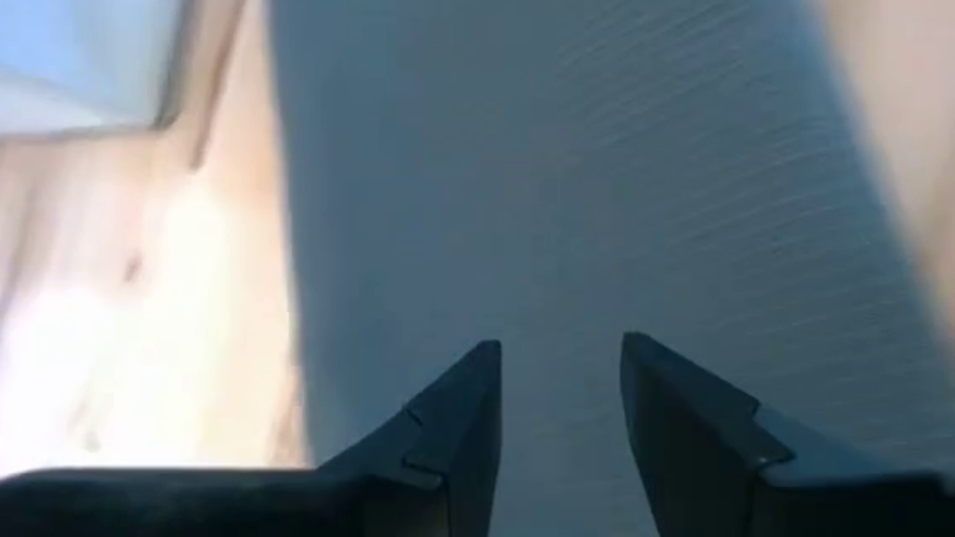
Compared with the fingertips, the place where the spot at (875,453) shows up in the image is lower.
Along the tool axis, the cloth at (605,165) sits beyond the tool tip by 6.8 cm.
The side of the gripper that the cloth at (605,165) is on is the right.
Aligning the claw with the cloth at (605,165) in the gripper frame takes 1.9 cm to the right and 2.9 cm up.
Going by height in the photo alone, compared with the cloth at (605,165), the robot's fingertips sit lower.
